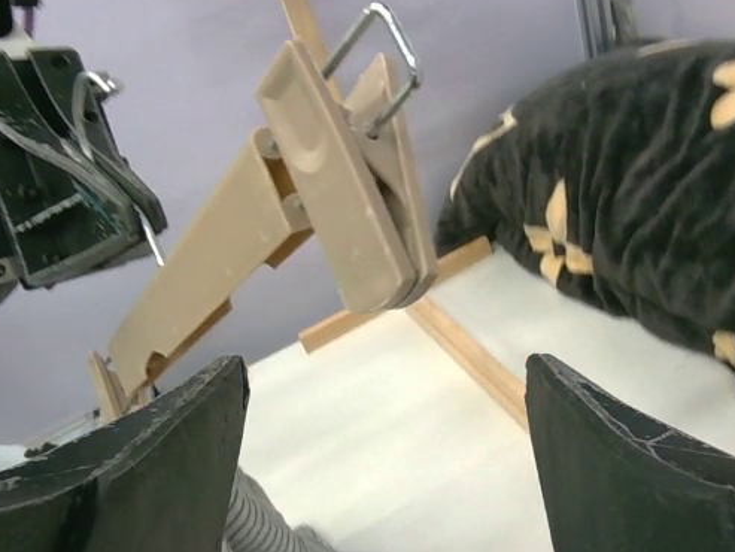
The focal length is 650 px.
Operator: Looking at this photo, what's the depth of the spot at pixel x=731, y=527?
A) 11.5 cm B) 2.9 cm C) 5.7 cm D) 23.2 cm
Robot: C)
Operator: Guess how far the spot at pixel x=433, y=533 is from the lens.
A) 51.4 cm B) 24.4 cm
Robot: A)
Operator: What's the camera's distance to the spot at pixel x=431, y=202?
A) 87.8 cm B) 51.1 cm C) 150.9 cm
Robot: A)
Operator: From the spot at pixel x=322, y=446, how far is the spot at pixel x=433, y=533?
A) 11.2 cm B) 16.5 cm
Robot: B)
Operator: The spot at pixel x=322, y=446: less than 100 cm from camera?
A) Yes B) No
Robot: A)
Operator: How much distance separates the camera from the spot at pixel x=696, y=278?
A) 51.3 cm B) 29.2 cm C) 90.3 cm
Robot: A)
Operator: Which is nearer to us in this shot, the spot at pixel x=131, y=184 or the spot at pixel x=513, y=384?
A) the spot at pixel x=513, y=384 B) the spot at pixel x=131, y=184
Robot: B)
